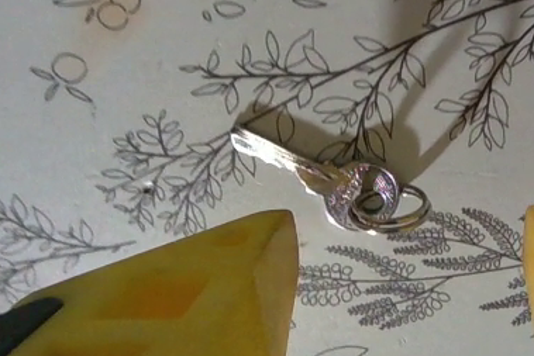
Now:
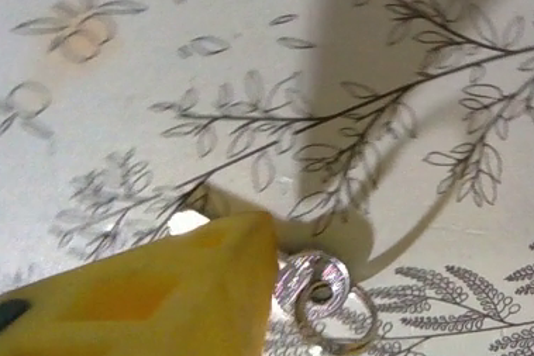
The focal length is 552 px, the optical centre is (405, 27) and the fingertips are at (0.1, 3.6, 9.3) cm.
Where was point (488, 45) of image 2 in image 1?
out of view
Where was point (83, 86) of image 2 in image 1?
[118, 53]
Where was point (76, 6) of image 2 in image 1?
out of view
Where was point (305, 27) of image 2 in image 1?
out of view
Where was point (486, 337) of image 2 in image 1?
[504, 275]
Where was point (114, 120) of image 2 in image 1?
[147, 83]
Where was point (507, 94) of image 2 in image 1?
[510, 41]
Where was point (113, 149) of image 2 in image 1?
[148, 110]
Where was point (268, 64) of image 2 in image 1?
[284, 23]
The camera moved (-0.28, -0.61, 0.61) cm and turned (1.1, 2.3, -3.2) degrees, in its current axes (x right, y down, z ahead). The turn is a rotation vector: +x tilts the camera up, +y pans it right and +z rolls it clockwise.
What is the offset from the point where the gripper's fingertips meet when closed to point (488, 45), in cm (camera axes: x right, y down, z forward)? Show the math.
In image 1: out of view, so can't triangulate
Depth by eye: about 9.4 cm
Right of the camera = (x - centre x) * depth / focal length = (488 - 405) * 9.4 / 552 = 1.4 cm
Down from the camera = (y - centre y) * depth / focal length = (45 - 27) * 9.4 / 552 = 0.3 cm
Offset = (right, down, depth) - fingertips = (1.4, 0.3, 9.4) - (0.1, 3.6, 9.3) = (1.3, -3.3, 0.1) cm
Between the fingers? no
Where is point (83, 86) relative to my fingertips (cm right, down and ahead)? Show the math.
In image 1: (118, 53)
Lens distortion: small
With the camera's turn undone = (118, 53) rotated by (-1.1, -2.3, 3.2) degrees = (88, 47)
Disparity in y = 47 - 86 = -39 px
Pixels from centre = 47 - 27 = 20 px
Depth = (focal length * move down - pixels from centre * move ahead) / disparity = (552 * (-0.61) - 20 * 0.61) / (-39) = (-336.72 - 12.2) / (-39) = -348.92 / (-39) = 8.9 cm
Right of the camera = (x - centre x) * depth / focal length = (83 - 405) * 8.9 / 552 = -5.2 cm
Down from the camera = (y - centre y) * depth / focal length = (86 - 27) * 8.9 / 552 = 1.0 cm
Offset = (right, down, depth) - fingertips = (-5.2, 1.0, 8.9) - (0.1, 3.6, 9.3) = (-5.3, -2.6, -0.4) cm
Between the fingers? no
